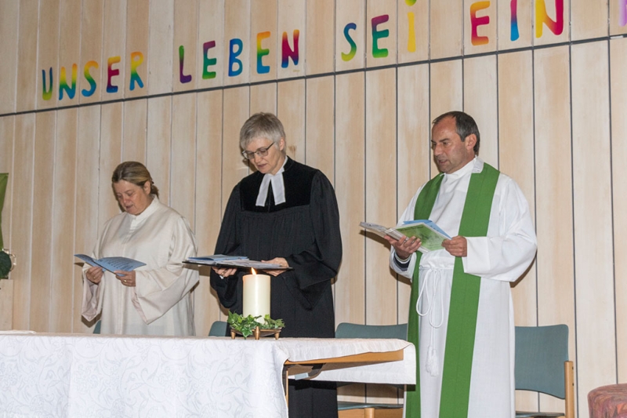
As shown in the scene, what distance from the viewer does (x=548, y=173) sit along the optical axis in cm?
500

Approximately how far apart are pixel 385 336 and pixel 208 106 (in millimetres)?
2398

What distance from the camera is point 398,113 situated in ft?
18.1

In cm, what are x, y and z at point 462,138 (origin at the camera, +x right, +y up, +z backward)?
(87, 41, -475)

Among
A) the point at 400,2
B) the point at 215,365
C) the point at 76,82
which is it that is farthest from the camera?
the point at 76,82

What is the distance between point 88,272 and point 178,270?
1.93ft

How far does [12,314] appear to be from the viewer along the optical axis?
6961mm

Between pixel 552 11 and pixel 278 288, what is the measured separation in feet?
7.93

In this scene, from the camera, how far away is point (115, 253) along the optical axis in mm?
5672

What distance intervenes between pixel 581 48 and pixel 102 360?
350 cm

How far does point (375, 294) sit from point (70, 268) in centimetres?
276

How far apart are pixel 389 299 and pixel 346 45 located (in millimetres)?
1818

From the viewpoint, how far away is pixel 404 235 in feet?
14.3

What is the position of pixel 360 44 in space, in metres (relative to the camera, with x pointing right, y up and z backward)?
(0.33, 1.16, -5.72)

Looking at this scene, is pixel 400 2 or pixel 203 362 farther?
pixel 400 2

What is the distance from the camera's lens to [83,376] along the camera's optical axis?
2.93 m

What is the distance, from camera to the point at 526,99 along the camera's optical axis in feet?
16.7

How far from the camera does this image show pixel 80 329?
21.8 feet

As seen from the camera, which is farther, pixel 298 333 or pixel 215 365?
pixel 298 333

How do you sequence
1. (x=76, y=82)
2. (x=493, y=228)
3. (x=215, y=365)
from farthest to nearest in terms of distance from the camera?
(x=76, y=82) > (x=493, y=228) > (x=215, y=365)

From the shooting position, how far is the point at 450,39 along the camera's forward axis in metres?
5.39

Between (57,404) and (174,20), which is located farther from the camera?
(174,20)

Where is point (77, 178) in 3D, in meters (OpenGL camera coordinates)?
(-2.00, 0.26, -6.88)
